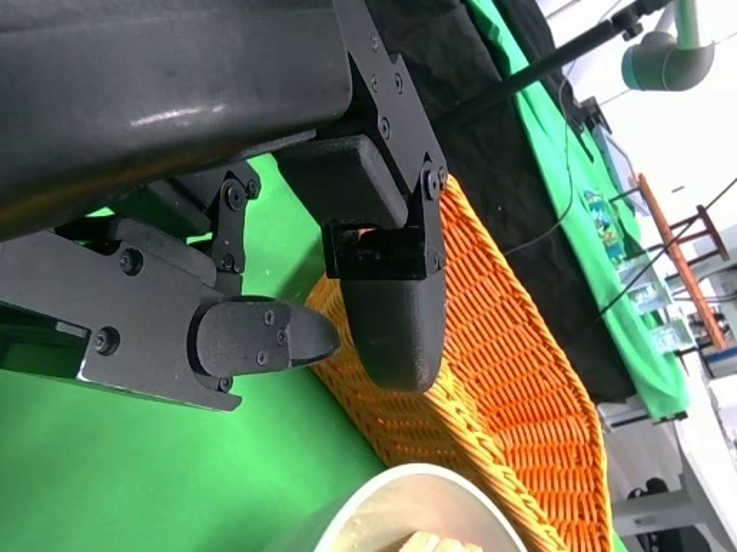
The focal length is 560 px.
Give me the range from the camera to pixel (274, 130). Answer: ~7.3 cm
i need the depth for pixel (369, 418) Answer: ~34.0 cm
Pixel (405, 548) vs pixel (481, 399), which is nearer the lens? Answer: pixel (405, 548)
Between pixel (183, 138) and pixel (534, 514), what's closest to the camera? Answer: pixel (183, 138)
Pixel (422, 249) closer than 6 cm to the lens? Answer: no
